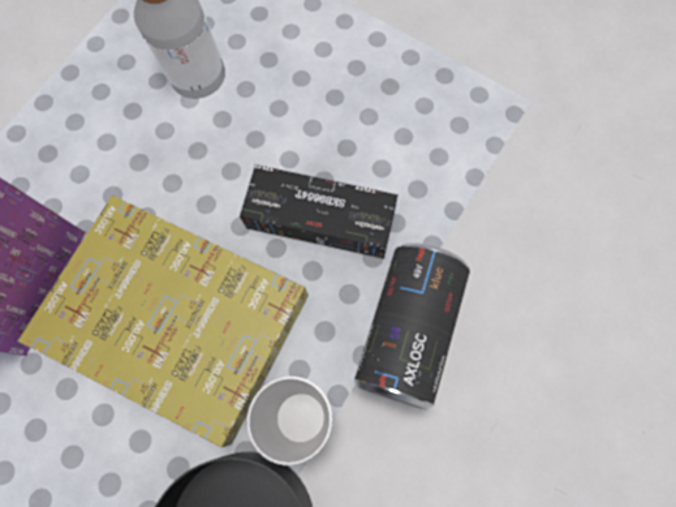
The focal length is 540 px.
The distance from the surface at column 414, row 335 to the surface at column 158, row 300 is 211 millimeters.
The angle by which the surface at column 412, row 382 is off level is 17°.
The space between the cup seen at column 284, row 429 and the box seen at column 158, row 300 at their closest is 16 millimeters.
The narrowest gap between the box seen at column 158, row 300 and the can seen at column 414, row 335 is 61 millimeters.
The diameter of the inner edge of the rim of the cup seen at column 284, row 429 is 57 millimeters.
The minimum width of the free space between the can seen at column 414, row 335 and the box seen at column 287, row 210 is 7 millimeters.
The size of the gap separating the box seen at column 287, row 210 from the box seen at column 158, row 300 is 31 millimeters.
